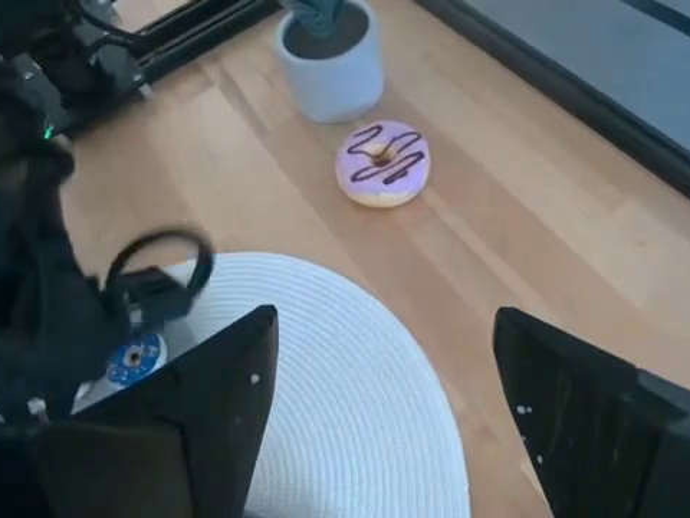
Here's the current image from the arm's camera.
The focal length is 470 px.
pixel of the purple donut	x=384, y=161
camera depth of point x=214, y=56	0.550 m
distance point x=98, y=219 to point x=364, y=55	0.304 m
